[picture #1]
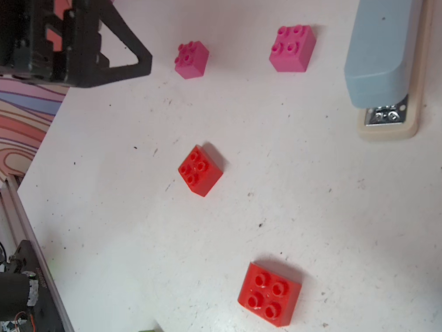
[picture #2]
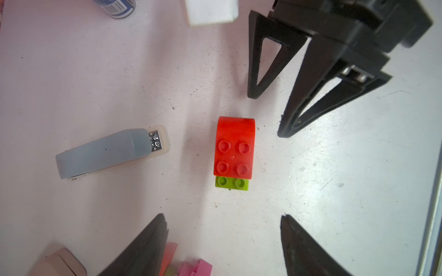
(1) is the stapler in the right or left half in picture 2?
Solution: Left.
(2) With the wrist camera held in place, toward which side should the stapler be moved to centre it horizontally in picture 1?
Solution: Left.
